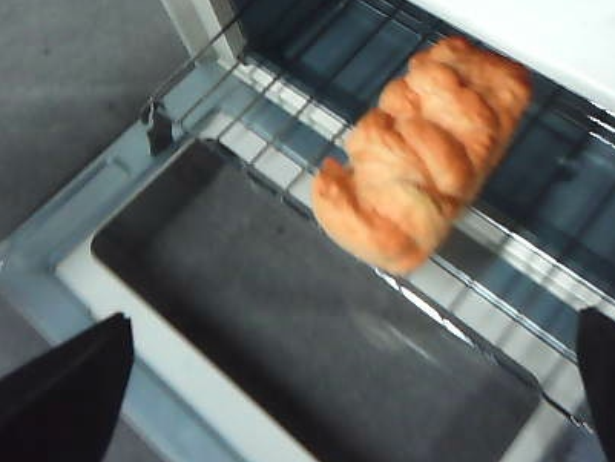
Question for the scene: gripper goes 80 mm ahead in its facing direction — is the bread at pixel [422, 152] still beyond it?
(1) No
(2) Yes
2
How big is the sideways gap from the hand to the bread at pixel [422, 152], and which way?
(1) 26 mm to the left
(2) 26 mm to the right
2
